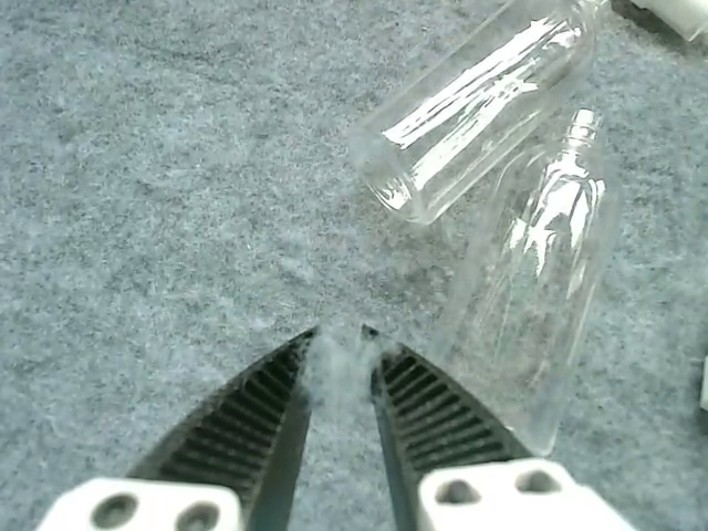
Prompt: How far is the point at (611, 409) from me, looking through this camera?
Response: 16.8 centimetres

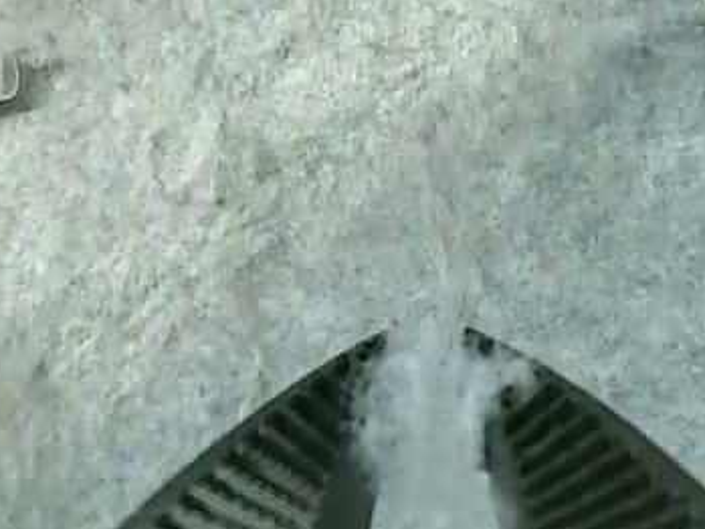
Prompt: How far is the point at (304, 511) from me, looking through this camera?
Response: 10.3 centimetres

